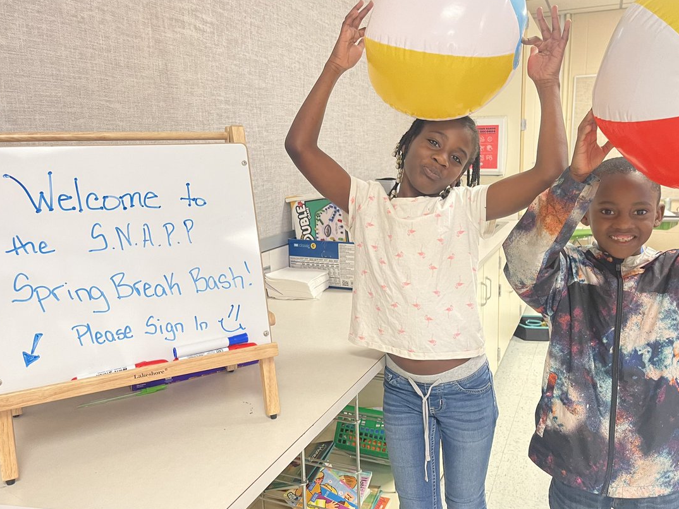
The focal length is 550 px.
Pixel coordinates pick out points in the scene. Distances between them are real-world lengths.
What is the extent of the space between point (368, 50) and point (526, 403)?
2.23 m

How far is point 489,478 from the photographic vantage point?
7.10ft

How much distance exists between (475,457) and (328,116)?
1681mm

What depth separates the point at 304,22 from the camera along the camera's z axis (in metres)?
2.27

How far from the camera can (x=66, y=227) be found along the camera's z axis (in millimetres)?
987

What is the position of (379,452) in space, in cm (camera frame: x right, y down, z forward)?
(13, 63, 172)

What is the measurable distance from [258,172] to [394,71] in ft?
3.43

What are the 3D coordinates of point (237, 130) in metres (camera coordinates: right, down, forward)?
(-0.22, -0.26, 1.16)

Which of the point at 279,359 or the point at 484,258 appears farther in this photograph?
the point at 484,258

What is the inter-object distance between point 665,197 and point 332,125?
5.15 m

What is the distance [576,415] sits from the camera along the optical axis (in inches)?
45.8

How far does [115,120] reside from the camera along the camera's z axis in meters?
1.45

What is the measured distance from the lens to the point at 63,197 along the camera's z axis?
0.99 m

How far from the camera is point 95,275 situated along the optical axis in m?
1.01

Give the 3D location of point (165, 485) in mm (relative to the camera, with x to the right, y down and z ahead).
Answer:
(-285, 379, 900)

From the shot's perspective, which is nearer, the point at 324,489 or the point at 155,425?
the point at 155,425

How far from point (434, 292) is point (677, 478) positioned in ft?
2.07

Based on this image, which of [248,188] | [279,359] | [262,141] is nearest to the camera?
[248,188]

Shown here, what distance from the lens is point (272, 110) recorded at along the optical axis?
2.09 meters

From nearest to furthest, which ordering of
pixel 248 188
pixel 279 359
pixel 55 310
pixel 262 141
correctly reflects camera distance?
pixel 55 310 < pixel 248 188 < pixel 279 359 < pixel 262 141

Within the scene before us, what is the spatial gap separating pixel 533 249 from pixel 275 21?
1.44m

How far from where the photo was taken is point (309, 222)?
2.12m

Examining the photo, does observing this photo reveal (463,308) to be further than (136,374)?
Yes
